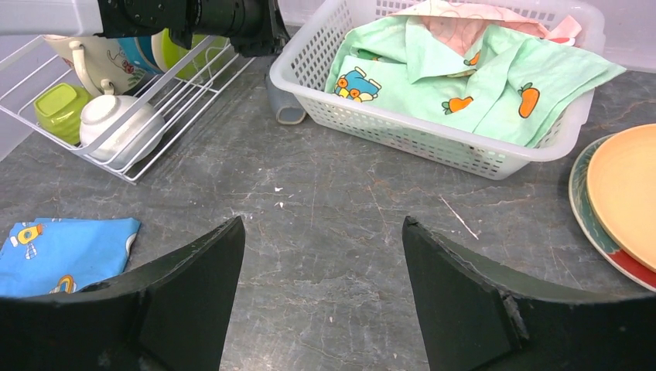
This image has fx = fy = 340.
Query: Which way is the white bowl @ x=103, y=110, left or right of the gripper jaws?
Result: Left.
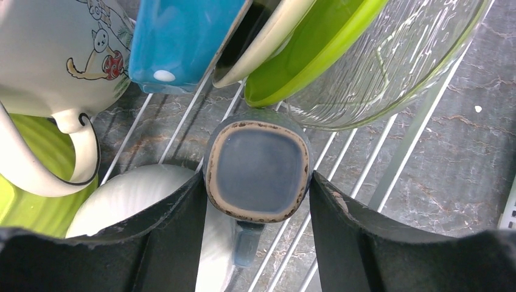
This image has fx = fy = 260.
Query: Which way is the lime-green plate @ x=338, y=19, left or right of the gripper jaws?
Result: Right.
